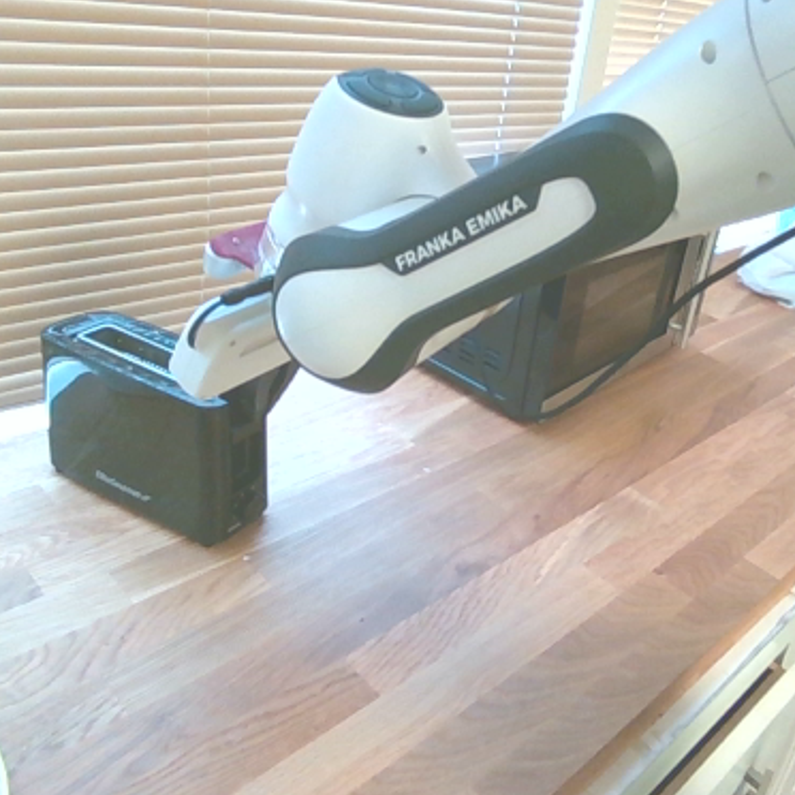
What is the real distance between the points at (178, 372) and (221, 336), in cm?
5.5
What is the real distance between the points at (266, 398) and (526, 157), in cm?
41.2
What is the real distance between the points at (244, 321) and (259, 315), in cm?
1.3
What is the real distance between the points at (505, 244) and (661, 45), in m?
0.12
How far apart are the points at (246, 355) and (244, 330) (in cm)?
3.6
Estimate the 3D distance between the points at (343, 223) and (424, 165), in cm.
7.0
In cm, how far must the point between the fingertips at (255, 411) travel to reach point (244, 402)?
1.6
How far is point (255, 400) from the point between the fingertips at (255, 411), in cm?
3.2
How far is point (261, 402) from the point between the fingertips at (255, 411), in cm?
3.6
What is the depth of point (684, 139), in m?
0.39
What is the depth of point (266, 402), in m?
0.73
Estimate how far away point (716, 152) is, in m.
0.39
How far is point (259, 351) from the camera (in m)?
0.63
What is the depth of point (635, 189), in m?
0.39
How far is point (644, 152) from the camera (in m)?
0.38
